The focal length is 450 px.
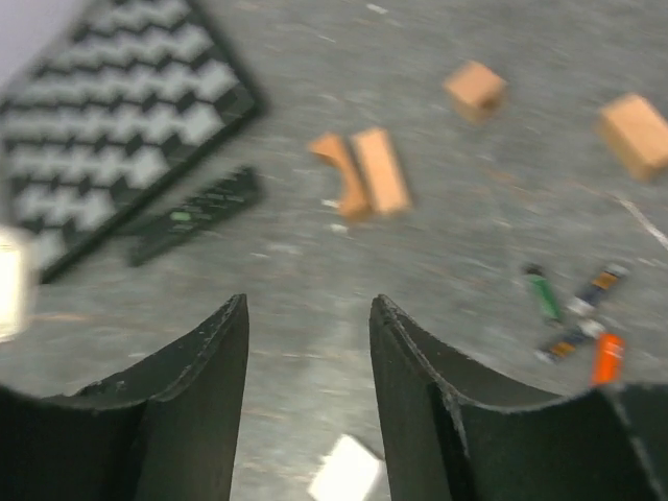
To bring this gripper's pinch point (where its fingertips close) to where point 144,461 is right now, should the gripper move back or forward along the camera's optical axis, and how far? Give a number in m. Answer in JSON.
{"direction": "back", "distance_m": 0.094}

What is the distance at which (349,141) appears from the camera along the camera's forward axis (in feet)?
1.315

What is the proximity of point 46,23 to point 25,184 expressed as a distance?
31.7 cm

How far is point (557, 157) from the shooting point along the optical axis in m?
0.336

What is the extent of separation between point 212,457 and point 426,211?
29.2 centimetres

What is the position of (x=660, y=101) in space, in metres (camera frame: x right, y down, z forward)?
(0.228, -0.104, 0.324)

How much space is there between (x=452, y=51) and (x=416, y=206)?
0.475 ft

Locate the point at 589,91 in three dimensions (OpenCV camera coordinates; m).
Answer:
(0.190, -0.119, 0.343)

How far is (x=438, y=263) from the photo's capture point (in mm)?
341

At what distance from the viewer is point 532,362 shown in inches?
11.87

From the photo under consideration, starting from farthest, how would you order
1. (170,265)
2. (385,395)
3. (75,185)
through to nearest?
1. (75,185)
2. (170,265)
3. (385,395)

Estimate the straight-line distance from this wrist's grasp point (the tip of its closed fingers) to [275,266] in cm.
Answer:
24.2

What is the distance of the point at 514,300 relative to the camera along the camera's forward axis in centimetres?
31.7

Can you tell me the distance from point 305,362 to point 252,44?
0.339 metres

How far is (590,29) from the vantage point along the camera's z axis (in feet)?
1.173

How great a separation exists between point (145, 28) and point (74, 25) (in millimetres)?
144

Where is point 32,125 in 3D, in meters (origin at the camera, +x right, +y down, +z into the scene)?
(-0.373, -0.154, 0.538)

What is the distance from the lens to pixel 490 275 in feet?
1.073

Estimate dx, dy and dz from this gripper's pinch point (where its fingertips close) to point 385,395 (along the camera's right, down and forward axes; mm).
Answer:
(22, 20, -32)

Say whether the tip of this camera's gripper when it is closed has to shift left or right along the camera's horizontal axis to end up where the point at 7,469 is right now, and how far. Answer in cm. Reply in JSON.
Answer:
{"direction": "left", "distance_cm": 1.8}

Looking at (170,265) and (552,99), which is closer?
(552,99)

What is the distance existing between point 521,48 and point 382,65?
0.116 meters

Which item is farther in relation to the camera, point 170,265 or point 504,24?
point 170,265

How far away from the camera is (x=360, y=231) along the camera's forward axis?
37.1 centimetres

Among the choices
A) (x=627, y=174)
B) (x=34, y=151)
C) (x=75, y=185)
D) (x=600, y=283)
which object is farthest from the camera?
(x=34, y=151)

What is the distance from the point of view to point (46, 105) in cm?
54.0

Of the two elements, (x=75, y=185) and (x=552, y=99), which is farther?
(x=75, y=185)
